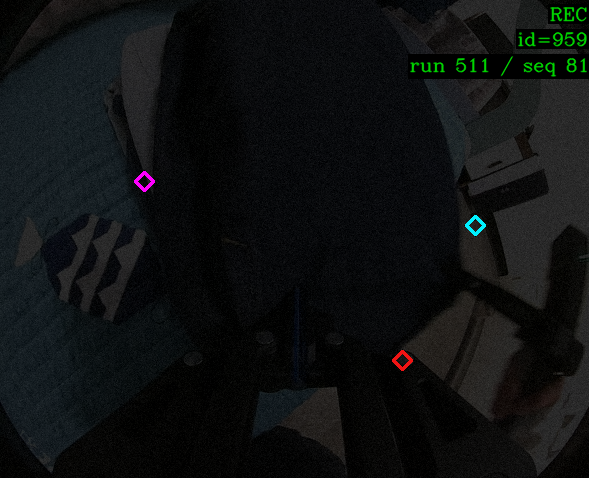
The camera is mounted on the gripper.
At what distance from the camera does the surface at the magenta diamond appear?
about 4.4 inches
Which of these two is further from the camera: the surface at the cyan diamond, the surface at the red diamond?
the surface at the cyan diamond
